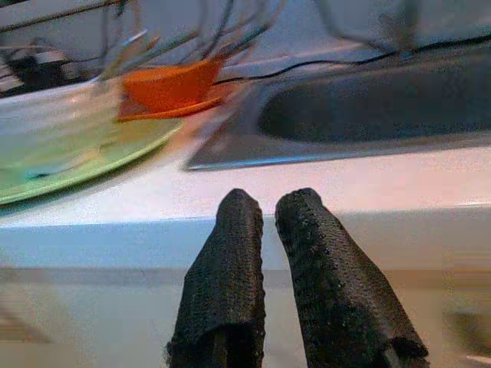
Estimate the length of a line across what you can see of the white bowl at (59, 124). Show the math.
Actual size ≈ 6.5 cm
Edge pixels: (52, 88), (68, 167)
Size in pixels = √((68 - 52)² + (167 - 88)²) = 81 px
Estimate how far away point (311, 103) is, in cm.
48.4
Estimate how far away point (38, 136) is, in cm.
22.2
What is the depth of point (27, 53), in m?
0.65
